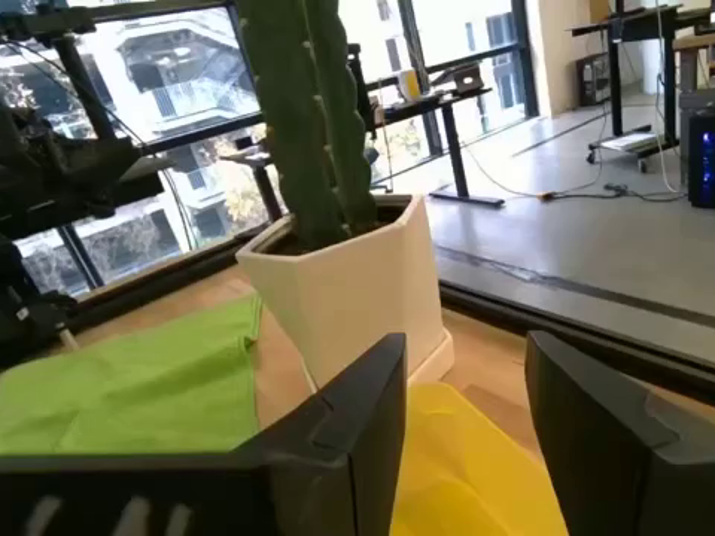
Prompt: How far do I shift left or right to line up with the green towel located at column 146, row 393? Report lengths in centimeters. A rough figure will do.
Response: left by 25

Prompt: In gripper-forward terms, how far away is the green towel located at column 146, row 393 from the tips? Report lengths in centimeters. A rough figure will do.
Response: 26

